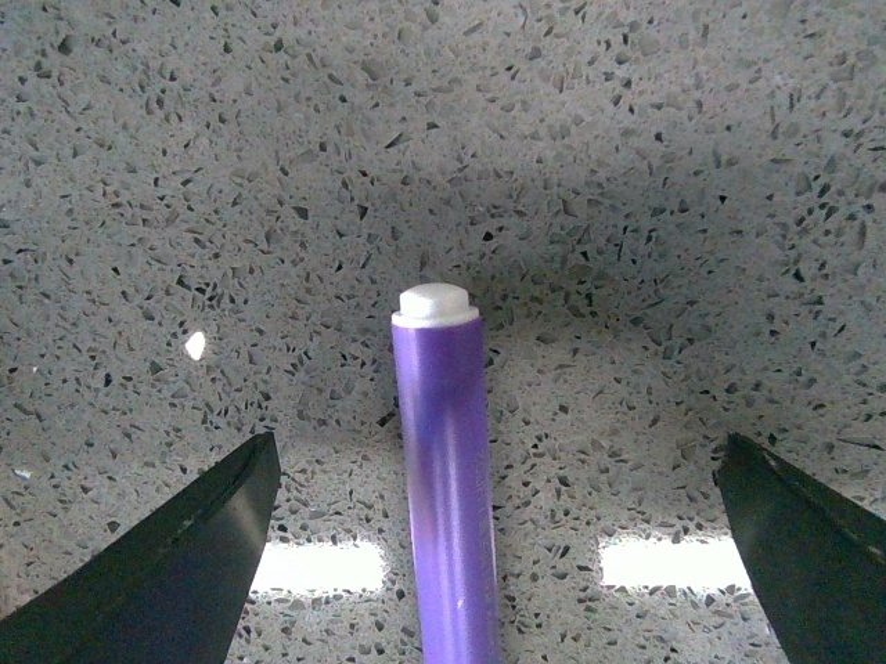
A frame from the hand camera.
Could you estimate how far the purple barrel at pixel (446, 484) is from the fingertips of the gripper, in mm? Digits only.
10
